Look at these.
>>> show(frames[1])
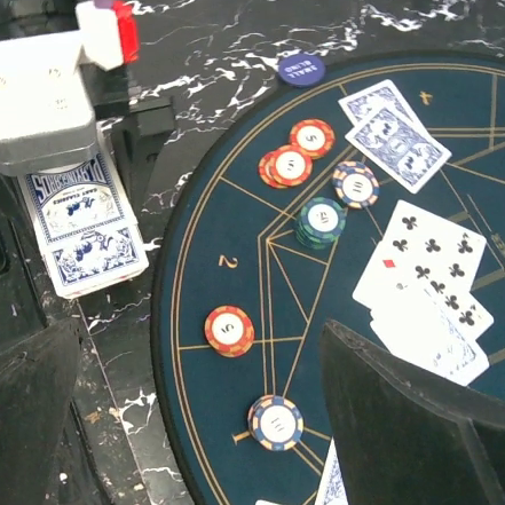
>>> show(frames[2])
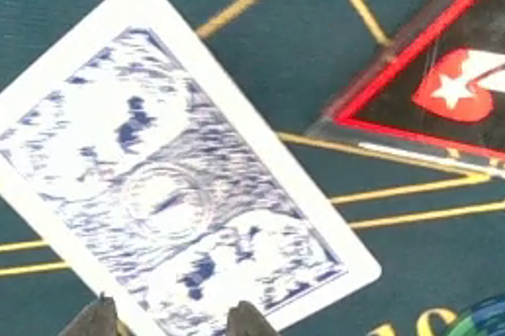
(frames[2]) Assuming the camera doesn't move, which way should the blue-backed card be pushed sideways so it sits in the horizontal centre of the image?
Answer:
right
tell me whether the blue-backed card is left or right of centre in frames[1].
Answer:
right
